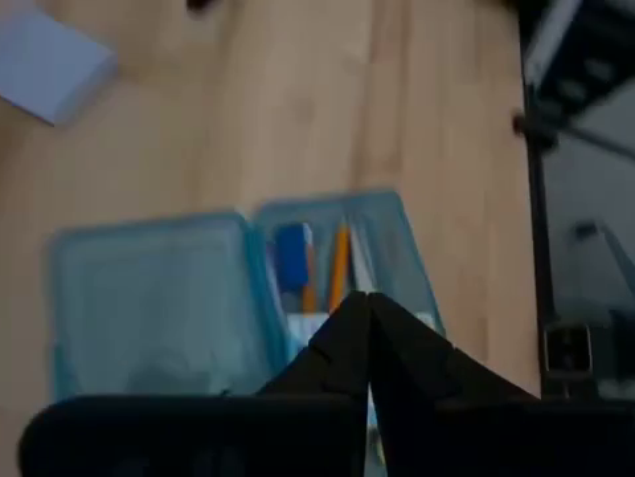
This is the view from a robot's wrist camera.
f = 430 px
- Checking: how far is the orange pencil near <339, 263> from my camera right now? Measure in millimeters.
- 345 mm
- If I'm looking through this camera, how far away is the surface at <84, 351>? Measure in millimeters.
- 275 mm
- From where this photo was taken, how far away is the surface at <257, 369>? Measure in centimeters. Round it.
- 30 cm
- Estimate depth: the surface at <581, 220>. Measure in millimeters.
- 455 mm
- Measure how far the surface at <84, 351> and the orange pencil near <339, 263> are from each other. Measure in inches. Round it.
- 7 in
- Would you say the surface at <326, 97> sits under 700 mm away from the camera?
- Yes
